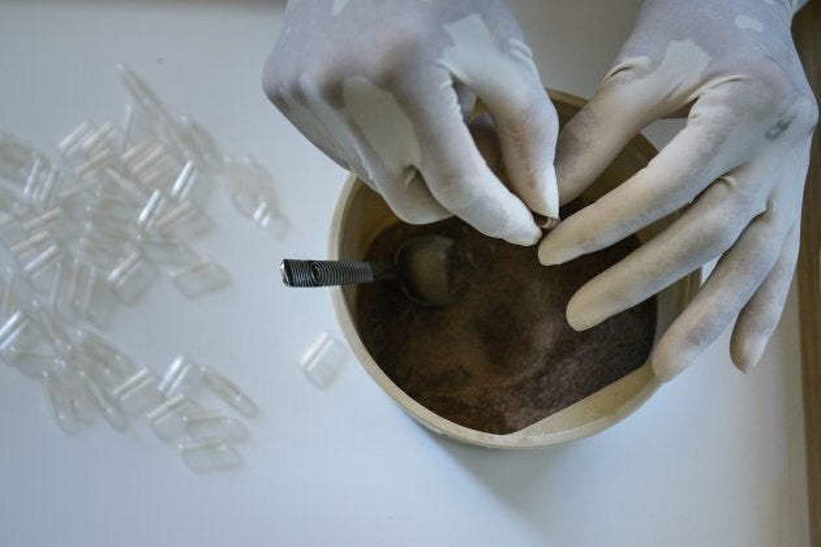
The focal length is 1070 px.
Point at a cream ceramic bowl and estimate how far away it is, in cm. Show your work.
Position in the image: (559, 425)
Opposite edges: (330, 250), (658, 380)
Size in pixels = √((658 − 330)² + (380 − 250)²) = 353 px
Physical size ≈ 10.6 cm
Distance from the camera = focal length × physical size / size in pixels = 1070 × 10.6 / 353 = 32.1 cm
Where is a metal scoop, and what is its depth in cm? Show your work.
Position in the image: (405, 268)
Opposite edges: (282, 272), (447, 270)
Size in pixels = √((447 − 282)² + (272 − 270)²) = 165 px
Physical size ≈ 5.5 cm
Distance from the camera = focal length × physical size / size in pixels = 1070 × 5.5 / 165 = 35.7 cm
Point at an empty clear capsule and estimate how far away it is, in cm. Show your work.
Position in the image: (77, 392)
Opposite edges: (61, 360), (91, 422)
Size in pixels = √((91 − 61)² + (422 − 360)²) = 69 px
Physical size ≈ 2.3 cm
Distance from the camera = focal length × physical size / size in pixels = 1070 × 2.3 / 69 = 35.7 cm
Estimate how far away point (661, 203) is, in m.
0.288
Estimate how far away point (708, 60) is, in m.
0.288
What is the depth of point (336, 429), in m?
0.353
